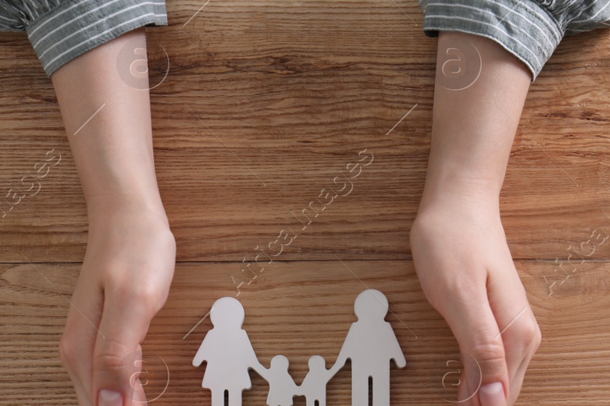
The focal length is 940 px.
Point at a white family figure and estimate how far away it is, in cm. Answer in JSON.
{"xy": [282, 386], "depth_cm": 53.4}
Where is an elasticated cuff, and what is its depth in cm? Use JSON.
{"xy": [490, 15], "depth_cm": 51.3}
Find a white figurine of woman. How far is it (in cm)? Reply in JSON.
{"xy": [228, 361], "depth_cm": 53.7}
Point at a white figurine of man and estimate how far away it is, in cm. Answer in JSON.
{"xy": [371, 358], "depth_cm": 53.4}
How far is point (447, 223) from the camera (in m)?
0.51
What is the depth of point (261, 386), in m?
0.54
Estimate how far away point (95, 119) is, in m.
0.53
